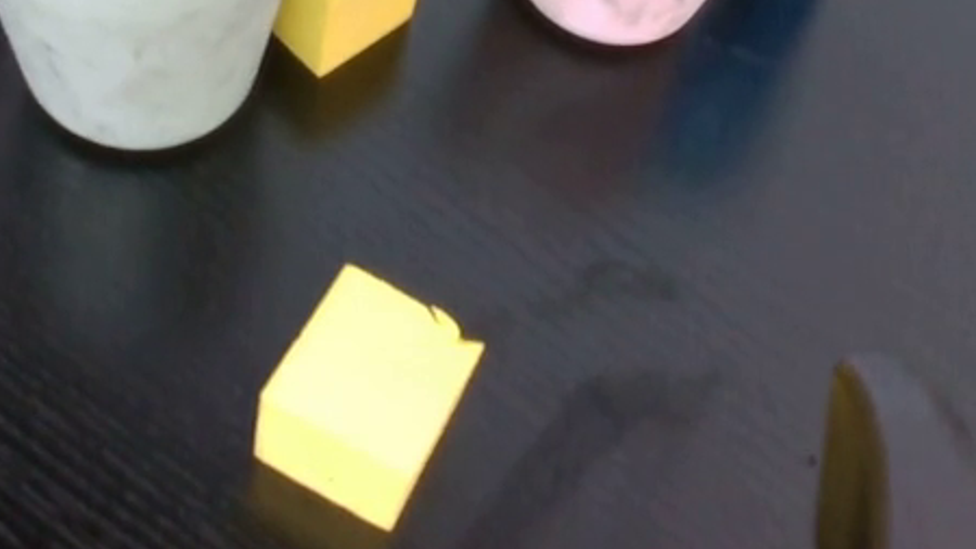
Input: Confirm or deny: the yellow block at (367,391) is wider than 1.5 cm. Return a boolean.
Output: true
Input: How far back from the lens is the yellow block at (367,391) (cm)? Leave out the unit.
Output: 27.8
